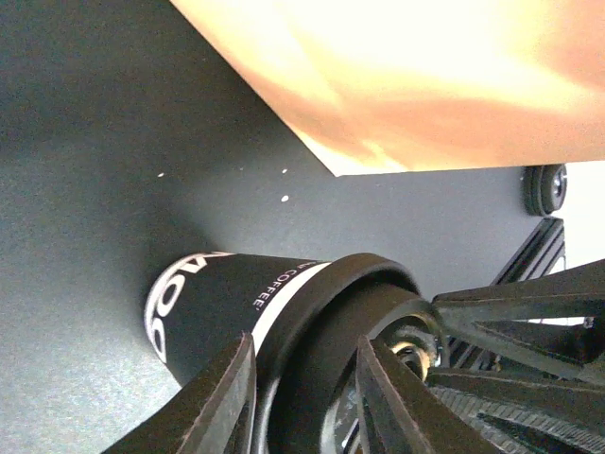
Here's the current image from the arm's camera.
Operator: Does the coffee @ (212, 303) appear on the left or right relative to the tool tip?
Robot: Left!
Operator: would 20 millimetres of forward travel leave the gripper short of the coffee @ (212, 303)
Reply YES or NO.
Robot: YES
